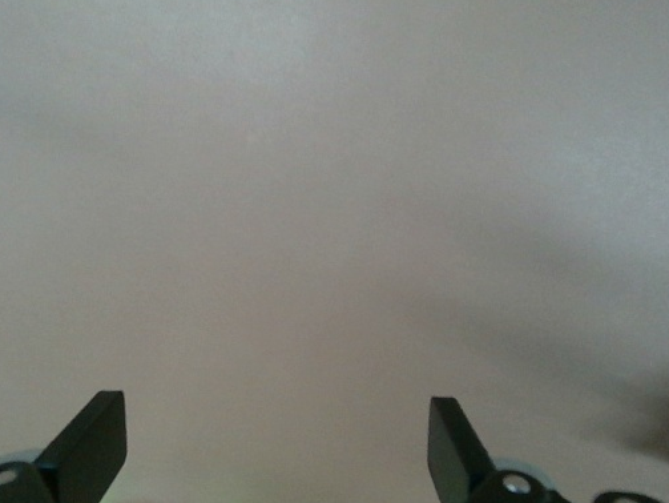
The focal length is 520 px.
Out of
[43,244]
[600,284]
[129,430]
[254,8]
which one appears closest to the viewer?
[254,8]

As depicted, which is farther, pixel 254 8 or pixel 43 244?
pixel 43 244

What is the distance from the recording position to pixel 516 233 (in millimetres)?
528

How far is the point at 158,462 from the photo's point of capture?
2.118 feet

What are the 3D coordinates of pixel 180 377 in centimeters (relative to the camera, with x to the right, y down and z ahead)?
(-18.4, 14.9, 60.9)

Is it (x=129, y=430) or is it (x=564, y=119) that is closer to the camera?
(x=564, y=119)

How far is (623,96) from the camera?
0.485 meters

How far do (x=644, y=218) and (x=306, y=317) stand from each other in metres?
0.355

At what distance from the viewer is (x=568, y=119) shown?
1.623 ft

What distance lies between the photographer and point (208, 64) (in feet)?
1.671

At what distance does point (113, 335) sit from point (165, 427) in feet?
0.431

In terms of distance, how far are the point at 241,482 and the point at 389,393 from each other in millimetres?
223

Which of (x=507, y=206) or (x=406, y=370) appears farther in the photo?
(x=406, y=370)

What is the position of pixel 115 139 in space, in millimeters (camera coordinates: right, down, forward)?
(-236, -121, 539)

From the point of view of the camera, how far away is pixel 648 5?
0.463m

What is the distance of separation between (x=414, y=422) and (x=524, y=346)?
0.150 metres

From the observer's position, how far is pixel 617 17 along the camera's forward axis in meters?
0.468

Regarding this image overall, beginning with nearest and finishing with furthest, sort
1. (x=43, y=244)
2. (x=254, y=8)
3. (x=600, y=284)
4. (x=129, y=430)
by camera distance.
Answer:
1. (x=254, y=8)
2. (x=600, y=284)
3. (x=43, y=244)
4. (x=129, y=430)

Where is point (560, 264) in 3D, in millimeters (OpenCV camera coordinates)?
(229, 12, 533)

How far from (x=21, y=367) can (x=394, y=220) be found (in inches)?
19.48

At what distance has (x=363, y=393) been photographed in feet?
1.945

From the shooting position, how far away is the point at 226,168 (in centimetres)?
53.7

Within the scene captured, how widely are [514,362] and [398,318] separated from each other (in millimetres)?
132
